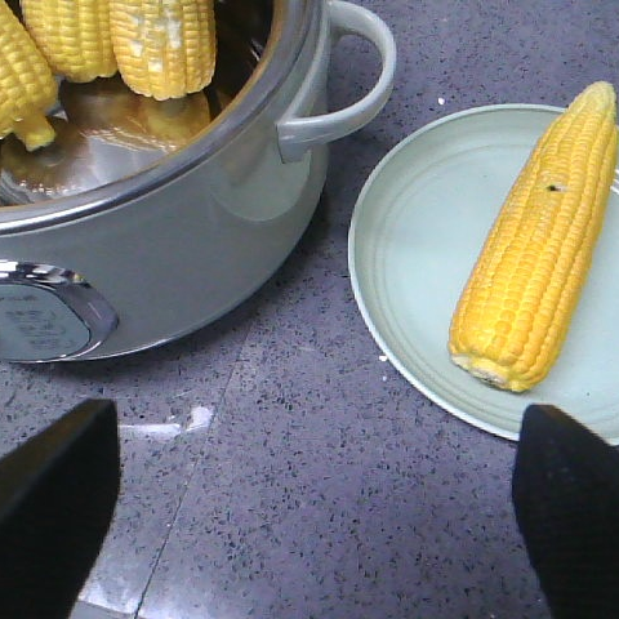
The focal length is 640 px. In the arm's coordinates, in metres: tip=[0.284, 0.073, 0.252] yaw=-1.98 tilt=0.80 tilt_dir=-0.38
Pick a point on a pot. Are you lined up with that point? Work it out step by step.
Pot: pixel (107, 257)
Going straight down, the gripper lands at: (331, 529)
Error right in the picture ≈ -0.083 m
Error up in the picture ≈ 0.086 m
Picture right, in the arm's axes = (cos(yaw), sin(yaw)) = (cos(-1.98), sin(-1.98)) = (-0.398, -0.917)
Picture up, in the arm's axes = (-sin(yaw), cos(yaw)) = (0.917, -0.398)
Move = error right × picture right + error up × picture up = -0.083 × (-0.398, -0.917) + 0.086 × (0.917, -0.398) = (0.112, 0.042) m
Goal = tip + move = (0.284, 0.073) + (0.112, 0.042) = (0.396, 0.115) m
Length of the move = √(0.112² + 0.042²) = 0.120 m
Lined up (within 0.02 m)? 0.120 ≥ 0.02, so no
